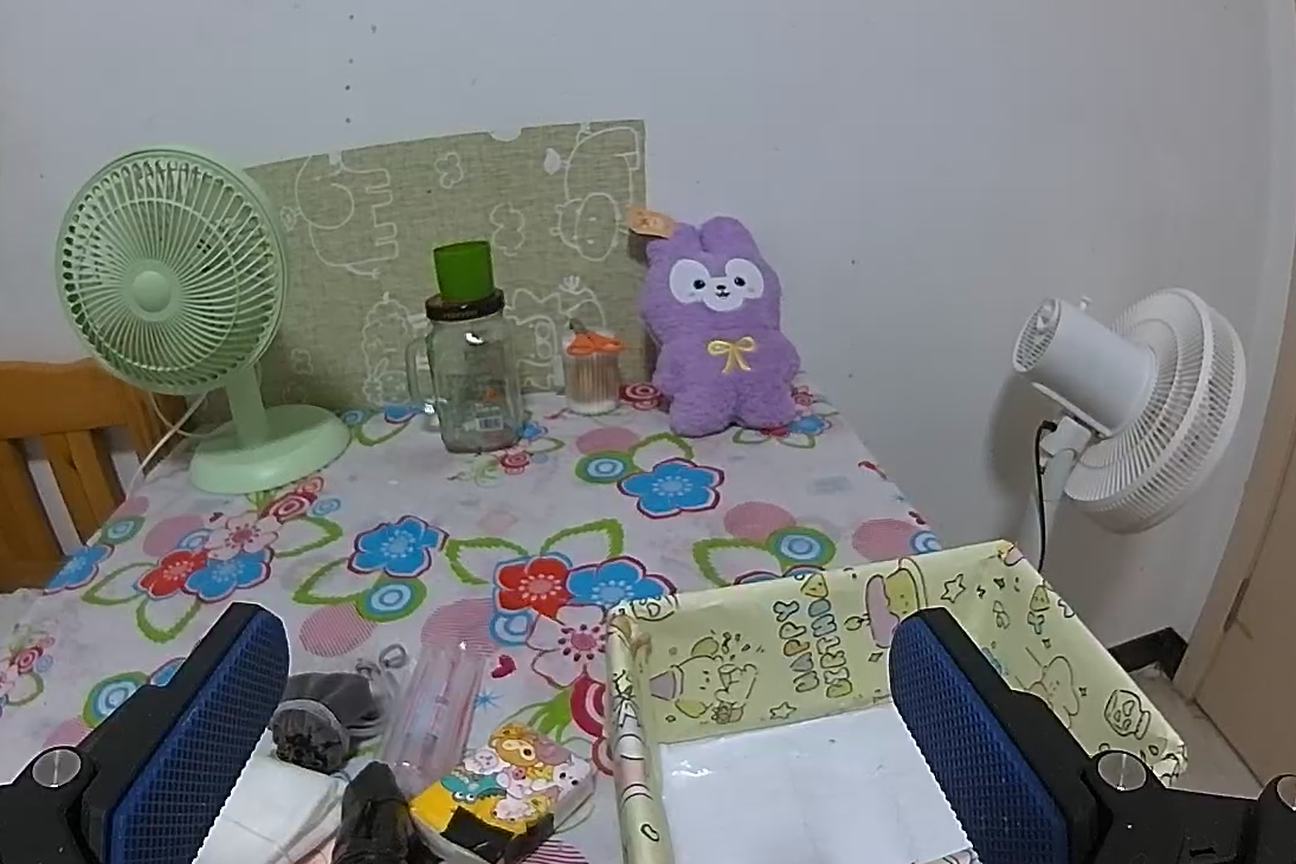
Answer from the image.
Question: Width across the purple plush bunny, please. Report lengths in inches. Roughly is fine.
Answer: approximately 5 inches

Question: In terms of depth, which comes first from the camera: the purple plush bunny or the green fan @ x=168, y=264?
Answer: the green fan

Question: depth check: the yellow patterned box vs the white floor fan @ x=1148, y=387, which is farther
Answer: the white floor fan

